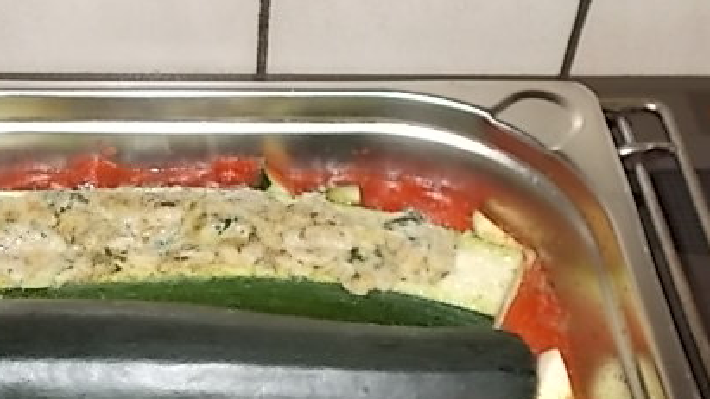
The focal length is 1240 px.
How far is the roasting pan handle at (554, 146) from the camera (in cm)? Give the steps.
Edges: (506, 95), (576, 136)
Physical span: about 3.2 cm
Apparent span = sqrt((576 - 506)^2 + (136 - 95)^2) = 81 px
Depth = focal length * physical span / apparent span = 1240 * 3.2 / 81 = 49.0 cm
